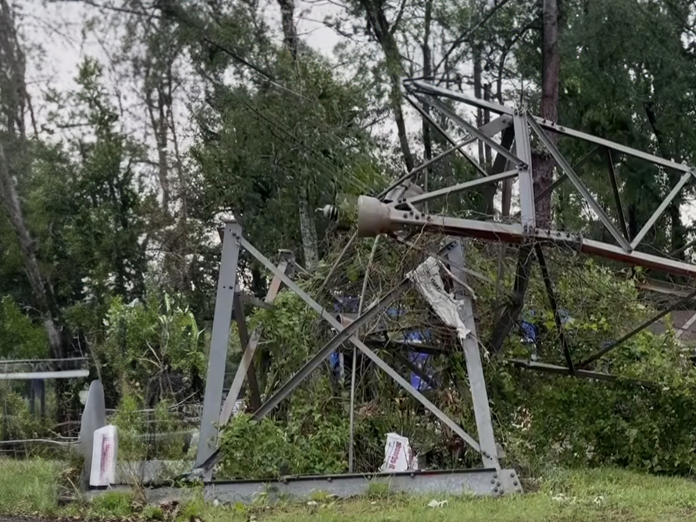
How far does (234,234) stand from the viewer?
9.70 meters

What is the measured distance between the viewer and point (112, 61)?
22.0m

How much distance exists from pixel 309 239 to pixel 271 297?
34.9 feet

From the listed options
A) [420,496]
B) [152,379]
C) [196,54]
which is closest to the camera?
[420,496]

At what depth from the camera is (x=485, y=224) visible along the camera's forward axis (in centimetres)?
855

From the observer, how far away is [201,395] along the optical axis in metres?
15.0

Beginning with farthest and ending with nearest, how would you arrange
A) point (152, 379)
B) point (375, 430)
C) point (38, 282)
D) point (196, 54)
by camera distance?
point (38, 282) > point (196, 54) > point (152, 379) > point (375, 430)

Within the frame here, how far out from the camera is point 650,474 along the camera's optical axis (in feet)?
33.8

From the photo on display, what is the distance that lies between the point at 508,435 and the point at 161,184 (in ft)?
62.9

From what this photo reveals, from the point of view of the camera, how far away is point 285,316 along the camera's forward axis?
10.4 m

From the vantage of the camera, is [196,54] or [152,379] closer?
[152,379]

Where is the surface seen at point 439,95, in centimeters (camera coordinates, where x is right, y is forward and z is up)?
(104, 983, 188)

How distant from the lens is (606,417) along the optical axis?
10764mm

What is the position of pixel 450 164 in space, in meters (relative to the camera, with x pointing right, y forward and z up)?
(2.96, 25.03, 2.80)

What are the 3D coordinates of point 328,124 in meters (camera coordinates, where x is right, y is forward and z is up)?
(-0.47, 21.23, 3.34)

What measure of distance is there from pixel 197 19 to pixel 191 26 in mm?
326

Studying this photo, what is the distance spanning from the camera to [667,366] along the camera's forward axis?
34.6 ft

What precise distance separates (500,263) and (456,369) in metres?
1.50

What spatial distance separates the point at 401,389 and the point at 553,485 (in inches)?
88.0

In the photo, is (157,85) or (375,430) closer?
(375,430)

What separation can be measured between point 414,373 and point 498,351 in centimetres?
108

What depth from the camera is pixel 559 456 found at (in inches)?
419
